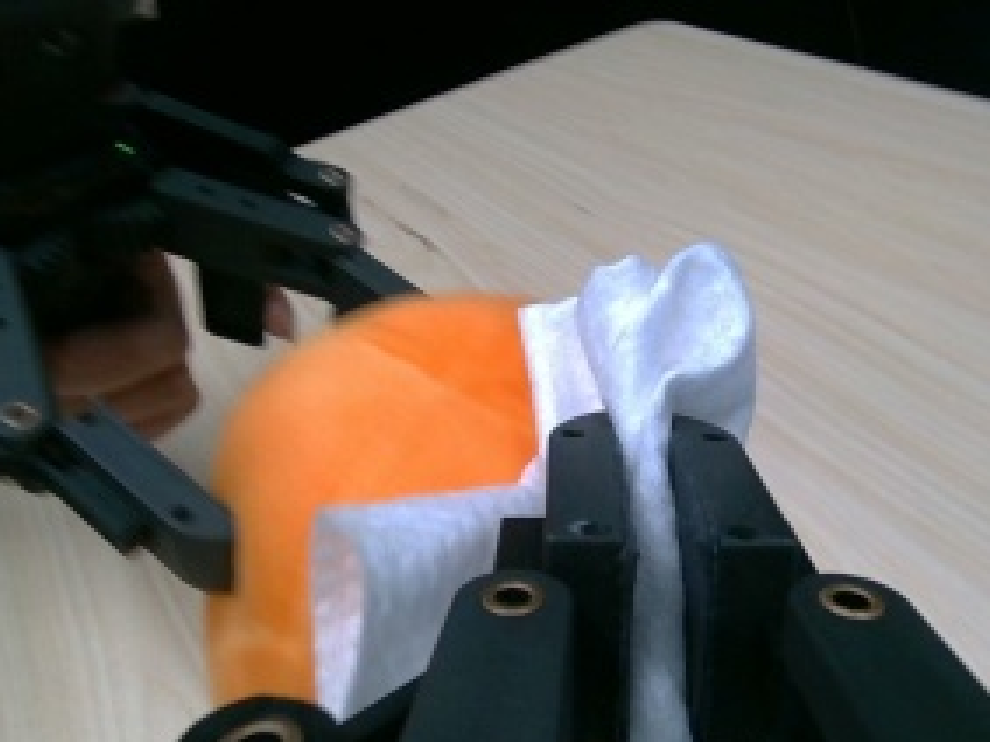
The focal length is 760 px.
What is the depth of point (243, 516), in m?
0.119
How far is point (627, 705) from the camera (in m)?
0.080
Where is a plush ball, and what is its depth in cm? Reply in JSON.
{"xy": [386, 414], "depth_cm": 12.3}
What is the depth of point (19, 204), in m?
0.160
